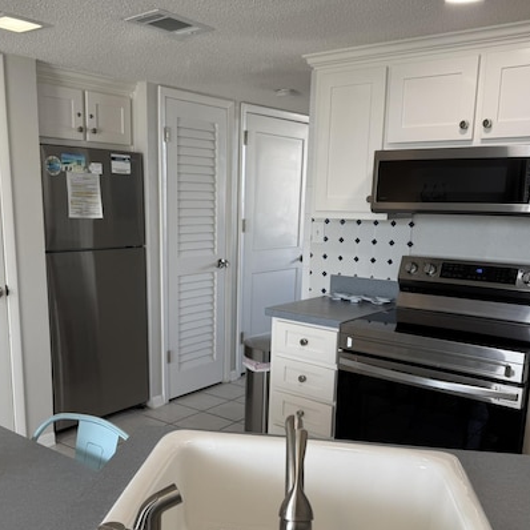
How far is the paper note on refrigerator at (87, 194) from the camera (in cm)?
338.8
